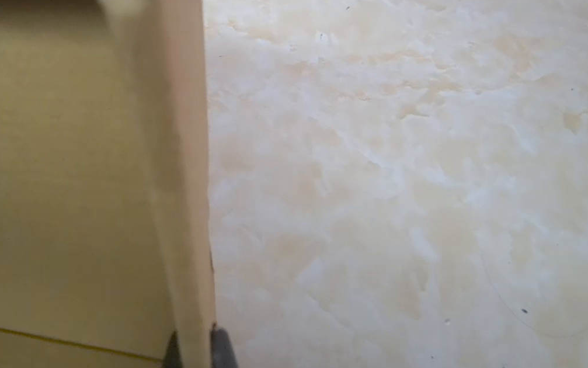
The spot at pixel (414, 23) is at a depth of 417 mm.
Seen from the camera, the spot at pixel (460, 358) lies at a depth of 308 mm.
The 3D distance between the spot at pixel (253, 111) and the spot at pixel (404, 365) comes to 198 mm.
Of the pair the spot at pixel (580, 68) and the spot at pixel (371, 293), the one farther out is the spot at pixel (580, 68).
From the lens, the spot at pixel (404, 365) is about 296 mm away.
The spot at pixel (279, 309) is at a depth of 285 mm.
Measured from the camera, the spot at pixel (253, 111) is 336 mm away.
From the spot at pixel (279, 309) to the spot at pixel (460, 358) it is 120 mm.
